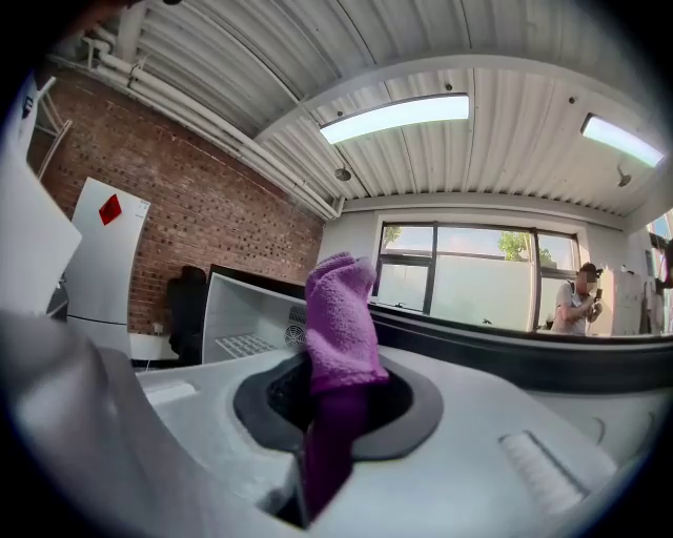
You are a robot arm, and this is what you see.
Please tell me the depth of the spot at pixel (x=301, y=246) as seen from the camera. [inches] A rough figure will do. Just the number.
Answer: 98
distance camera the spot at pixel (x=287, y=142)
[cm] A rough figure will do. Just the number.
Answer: 153
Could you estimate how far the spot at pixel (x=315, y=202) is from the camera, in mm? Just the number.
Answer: 2226
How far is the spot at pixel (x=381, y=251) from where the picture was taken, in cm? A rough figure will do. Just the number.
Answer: 254
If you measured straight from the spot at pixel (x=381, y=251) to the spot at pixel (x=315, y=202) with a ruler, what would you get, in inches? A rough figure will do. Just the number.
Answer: 51
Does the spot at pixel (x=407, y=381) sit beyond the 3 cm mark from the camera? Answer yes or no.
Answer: Yes
